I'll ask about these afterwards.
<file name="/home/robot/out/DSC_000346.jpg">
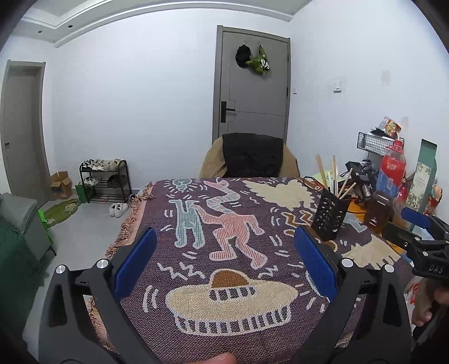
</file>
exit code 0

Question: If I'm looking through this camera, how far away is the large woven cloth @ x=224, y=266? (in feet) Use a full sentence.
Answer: From the viewpoint of this photo, the large woven cloth @ x=224, y=266 is 1 ft away.

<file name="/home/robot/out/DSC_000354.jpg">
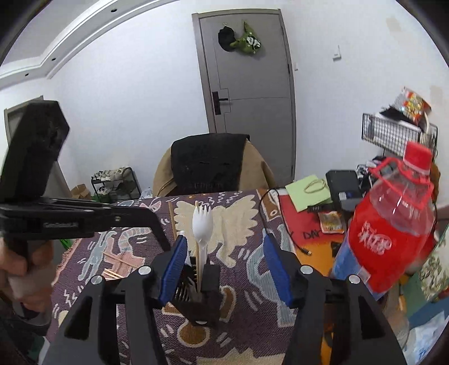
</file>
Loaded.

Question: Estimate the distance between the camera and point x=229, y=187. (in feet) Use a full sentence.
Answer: From where the picture was taken, point x=229, y=187 is about 2 ft away.

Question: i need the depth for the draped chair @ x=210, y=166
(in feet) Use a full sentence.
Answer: From where the picture was taken, the draped chair @ x=210, y=166 is about 2 ft away.

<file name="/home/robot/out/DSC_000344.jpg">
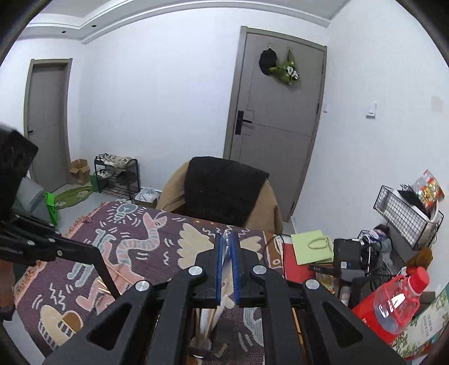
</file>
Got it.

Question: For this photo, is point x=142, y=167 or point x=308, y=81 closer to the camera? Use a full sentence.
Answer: From the camera's viewpoint, the closer of point x=142, y=167 and point x=308, y=81 is point x=308, y=81.

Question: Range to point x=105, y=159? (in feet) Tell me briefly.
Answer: The depth of point x=105, y=159 is 6 ft.

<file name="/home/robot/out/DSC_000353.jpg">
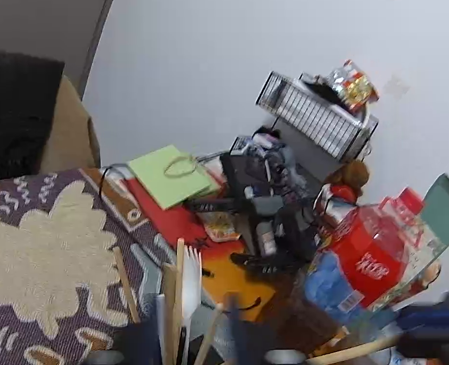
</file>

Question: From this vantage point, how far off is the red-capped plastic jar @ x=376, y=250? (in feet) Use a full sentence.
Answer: The red-capped plastic jar @ x=376, y=250 appears at a camera distance of 1 ft.

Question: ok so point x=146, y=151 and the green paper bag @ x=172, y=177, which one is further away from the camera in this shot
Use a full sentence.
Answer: Checking point x=146, y=151 against the green paper bag @ x=172, y=177, the farther from the camera turns out to be point x=146, y=151.

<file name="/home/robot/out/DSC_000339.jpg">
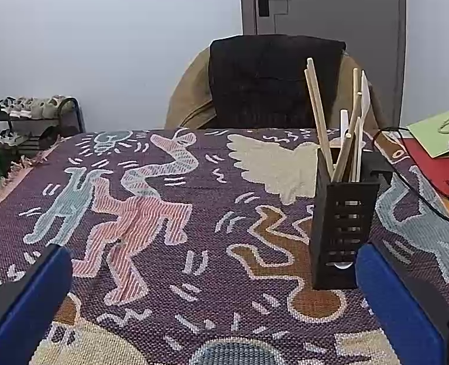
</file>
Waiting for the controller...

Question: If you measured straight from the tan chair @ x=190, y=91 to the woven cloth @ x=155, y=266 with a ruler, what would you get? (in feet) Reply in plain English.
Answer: Straight-line distance, the tan chair @ x=190, y=91 to the woven cloth @ x=155, y=266: 2 ft.

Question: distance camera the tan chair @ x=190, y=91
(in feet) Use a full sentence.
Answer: The photo places the tan chair @ x=190, y=91 at a depth of 3 ft.

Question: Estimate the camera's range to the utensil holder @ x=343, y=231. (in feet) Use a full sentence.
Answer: The utensil holder @ x=343, y=231 lies at roughly 1 ft from the camera.

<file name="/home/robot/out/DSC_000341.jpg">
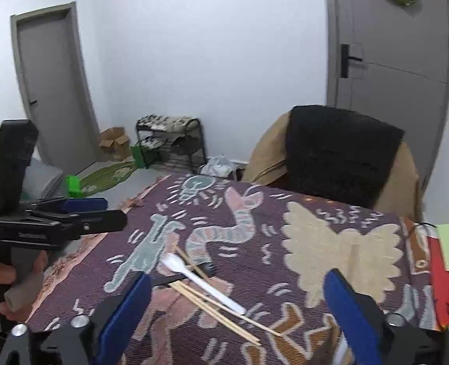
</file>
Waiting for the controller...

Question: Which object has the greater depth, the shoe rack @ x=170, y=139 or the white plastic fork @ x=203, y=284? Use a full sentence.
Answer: Comparing how far the shoe rack @ x=170, y=139 and the white plastic fork @ x=203, y=284 are from the camera, the farther is the shoe rack.

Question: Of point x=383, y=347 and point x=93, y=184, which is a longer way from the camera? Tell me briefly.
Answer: For point x=383, y=347 versus point x=93, y=184, the deeper object is point x=93, y=184.

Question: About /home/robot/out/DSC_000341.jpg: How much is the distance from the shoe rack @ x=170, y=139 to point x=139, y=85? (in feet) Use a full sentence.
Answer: The actual distance between the shoe rack @ x=170, y=139 and point x=139, y=85 is close to 2 ft.

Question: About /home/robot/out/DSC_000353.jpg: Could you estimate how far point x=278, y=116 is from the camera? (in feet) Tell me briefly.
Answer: Point x=278, y=116 is at a depth of 2 ft.

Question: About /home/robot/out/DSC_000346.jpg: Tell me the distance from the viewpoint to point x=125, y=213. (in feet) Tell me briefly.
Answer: The camera is separated from point x=125, y=213 by 5 ft.

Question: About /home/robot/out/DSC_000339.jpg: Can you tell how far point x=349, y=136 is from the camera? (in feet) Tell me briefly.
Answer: The photo places point x=349, y=136 at a depth of 1 ft.

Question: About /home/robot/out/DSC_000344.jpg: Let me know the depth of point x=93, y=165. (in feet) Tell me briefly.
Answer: The distance between the lens and point x=93, y=165 is 7 ft.

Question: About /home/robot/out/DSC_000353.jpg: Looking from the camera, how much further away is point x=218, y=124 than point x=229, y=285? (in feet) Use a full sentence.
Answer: Measured from the camera, point x=218, y=124 sits behind point x=229, y=285 by 2 ft.

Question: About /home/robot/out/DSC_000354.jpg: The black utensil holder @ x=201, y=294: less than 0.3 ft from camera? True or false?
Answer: False.

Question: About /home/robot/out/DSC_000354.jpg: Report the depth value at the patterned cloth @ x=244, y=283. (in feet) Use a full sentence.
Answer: The patterned cloth @ x=244, y=283 lies at roughly 1 ft from the camera.

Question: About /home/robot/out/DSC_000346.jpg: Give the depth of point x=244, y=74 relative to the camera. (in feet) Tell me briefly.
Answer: Point x=244, y=74 sits 5 ft from the camera.

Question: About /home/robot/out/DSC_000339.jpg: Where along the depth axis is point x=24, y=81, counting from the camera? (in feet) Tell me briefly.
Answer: The distance from the camera to point x=24, y=81 is 6 ft.

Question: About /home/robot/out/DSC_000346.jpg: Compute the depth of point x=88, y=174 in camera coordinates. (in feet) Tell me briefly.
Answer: Point x=88, y=174 sits 5 ft from the camera.

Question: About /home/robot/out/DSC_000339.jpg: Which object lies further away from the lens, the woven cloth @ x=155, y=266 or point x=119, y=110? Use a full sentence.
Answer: Between the woven cloth @ x=155, y=266 and point x=119, y=110, the greater distance from the camera belongs to point x=119, y=110.

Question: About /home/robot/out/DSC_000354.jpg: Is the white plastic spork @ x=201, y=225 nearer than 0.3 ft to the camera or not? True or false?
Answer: False.

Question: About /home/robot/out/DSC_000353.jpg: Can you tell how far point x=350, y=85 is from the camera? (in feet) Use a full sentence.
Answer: From where the picture was taken, point x=350, y=85 is about 2 ft away.

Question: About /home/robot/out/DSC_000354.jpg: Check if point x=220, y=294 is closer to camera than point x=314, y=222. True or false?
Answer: True.

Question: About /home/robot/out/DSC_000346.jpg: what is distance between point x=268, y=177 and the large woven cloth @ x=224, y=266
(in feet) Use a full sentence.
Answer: Measured point to point, point x=268, y=177 and the large woven cloth @ x=224, y=266 are 2 ft apart.

